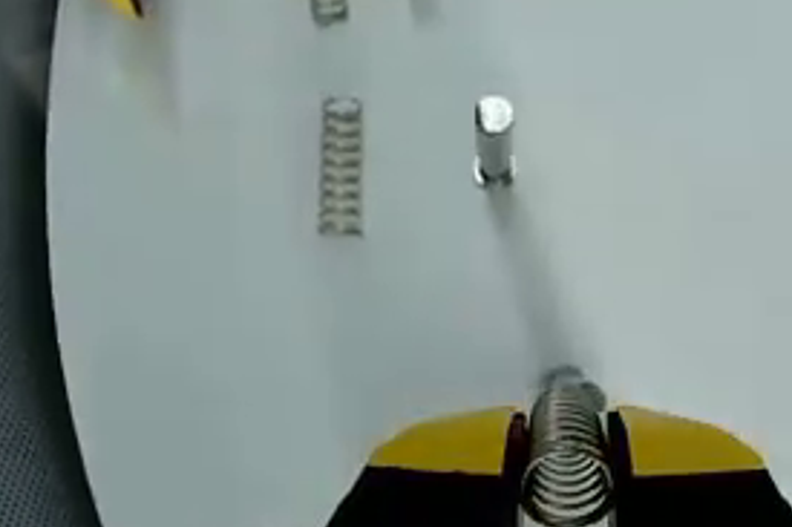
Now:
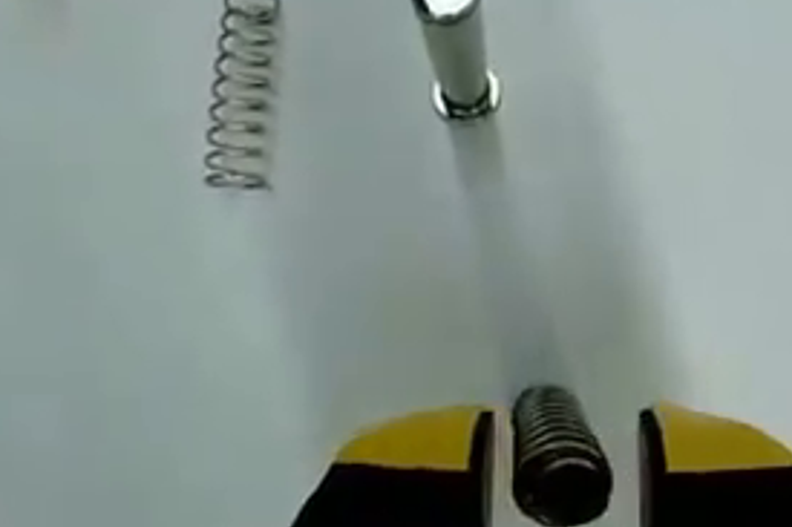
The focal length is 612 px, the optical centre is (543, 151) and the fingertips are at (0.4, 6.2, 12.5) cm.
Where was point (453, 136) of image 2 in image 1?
[489, 200]
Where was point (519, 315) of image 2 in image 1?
[541, 327]
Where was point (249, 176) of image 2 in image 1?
[348, 225]
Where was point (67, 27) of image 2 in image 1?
[177, 129]
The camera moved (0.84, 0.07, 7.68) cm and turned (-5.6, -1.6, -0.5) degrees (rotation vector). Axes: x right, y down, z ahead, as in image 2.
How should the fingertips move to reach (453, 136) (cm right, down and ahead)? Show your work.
In image 1: (489, 200)
Lens distortion: small
Without the rotation = (489, 200) rotated by (5.6, 1.6, 0.5) degrees = (506, 140)
Parallax in x = 506 - 453 = 53 px
Pixels from centre = 506 - 543 = -37 px
Depth = (focal length * move right - pixels from centre * move ahead) / parallax = (612 * 0.84 - (-37) * 7.68) / 53 = (514.08 - (-284.16)) / 53 = 798.24 / 53 = 15.1 cm
Right of the camera = (x - centre x) * depth / focal length = (453 - 543) * 15.1 / 612 = -2.2 cm
Down from the camera = (y - centre y) * depth / focal length = (136 - 151) * 15.1 / 612 = -0.4 cm
Offset = (right, down, depth) - fingertips = (-2.2, -0.4, 15.1) - (0.4, 6.2, 12.5) = (-2.6, -6.6, 2.6) cm
Between the fingers? no
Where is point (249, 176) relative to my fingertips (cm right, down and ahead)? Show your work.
In image 1: (348, 225)
Lens distortion: too large to triangulate
Estimated depth ≈ 14.5 cm
Right of the camera ≈ -7.6 cm
Down from the camera ≈ 0.6 cm
Offset = (right, down, depth) - fingertips = (-7.6, 0.6, 14.5) - (0.4, 6.2, 12.5) = (-8.0, -5.6, 2.0) cm
Between the fingers? no
